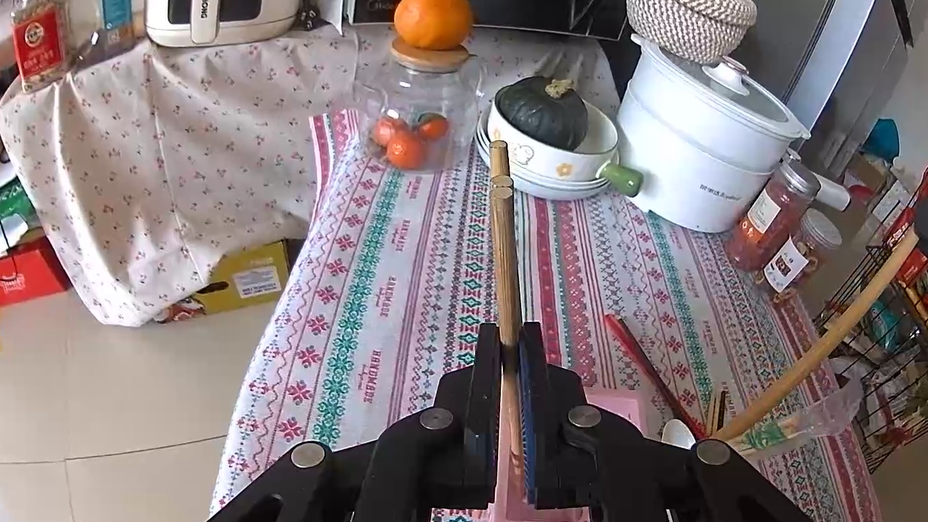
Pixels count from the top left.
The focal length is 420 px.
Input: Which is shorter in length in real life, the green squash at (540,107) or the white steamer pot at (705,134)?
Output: green squash
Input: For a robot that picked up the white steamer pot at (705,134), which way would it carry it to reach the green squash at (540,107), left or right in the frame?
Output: left
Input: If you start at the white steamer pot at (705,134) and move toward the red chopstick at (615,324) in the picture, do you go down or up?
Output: down
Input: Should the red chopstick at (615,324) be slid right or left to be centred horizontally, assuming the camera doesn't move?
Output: left
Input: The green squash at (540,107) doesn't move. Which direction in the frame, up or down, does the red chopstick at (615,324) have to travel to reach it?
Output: up
